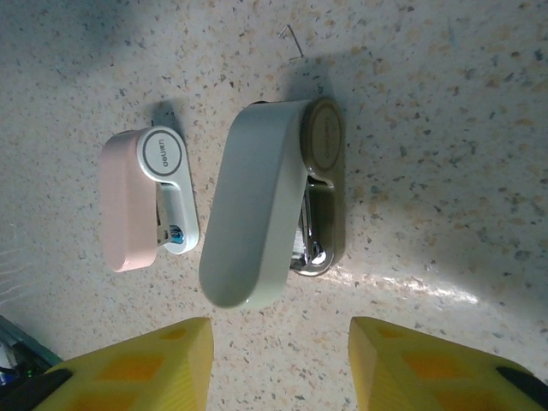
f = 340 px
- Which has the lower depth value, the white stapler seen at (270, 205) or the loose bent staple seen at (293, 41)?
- The white stapler is closer.
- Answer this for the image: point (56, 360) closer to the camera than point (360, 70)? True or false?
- False
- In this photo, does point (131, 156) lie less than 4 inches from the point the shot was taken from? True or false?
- False
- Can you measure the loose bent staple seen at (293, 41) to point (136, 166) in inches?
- The distance is about 3 inches.
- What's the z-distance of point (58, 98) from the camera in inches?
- Close to 9 inches.
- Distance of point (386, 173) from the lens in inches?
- Depth: 4 inches.
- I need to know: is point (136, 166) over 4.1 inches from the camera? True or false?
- True
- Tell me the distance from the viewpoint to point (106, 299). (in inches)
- Point (106, 299) sits about 10 inches away.
